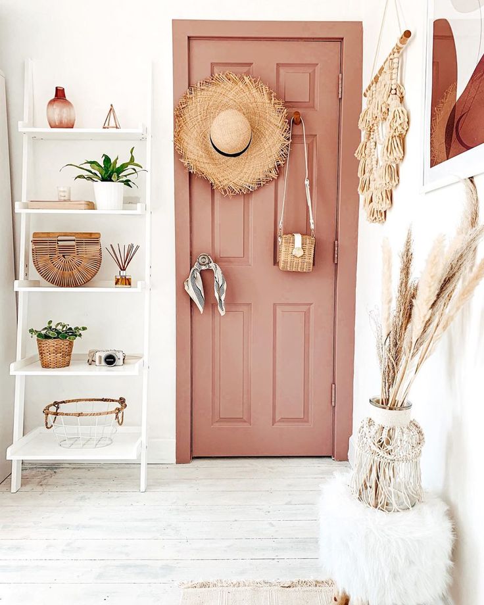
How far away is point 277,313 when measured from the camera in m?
2.81

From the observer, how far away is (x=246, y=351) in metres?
2.82

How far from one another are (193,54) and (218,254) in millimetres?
1009

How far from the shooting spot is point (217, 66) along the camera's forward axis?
8.75 feet

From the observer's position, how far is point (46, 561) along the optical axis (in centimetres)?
193

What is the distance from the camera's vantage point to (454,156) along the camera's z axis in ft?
4.97

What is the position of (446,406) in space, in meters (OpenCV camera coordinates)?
(0.63, 0.32, 1.62)

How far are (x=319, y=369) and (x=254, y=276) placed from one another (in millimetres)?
611

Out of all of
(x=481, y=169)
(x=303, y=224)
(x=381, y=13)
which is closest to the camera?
(x=481, y=169)

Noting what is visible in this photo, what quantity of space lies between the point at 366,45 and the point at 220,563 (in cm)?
241

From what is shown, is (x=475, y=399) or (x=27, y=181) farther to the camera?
(x=27, y=181)

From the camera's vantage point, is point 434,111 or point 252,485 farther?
point 252,485

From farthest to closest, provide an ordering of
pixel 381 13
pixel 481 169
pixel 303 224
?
1. pixel 303 224
2. pixel 381 13
3. pixel 481 169

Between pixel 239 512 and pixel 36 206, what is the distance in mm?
1666

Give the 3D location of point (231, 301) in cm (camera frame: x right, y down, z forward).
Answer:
(-6, -1, 279)

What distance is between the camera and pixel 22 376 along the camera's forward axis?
2.58 meters

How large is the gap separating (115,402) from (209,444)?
55cm

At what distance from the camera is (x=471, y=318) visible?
1446 mm

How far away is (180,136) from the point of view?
2658 millimetres

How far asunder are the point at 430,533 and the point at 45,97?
2.55 metres

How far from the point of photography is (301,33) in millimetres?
2629

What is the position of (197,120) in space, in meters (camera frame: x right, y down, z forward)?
(-0.22, -0.91, 2.64)

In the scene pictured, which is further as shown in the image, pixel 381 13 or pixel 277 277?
pixel 277 277
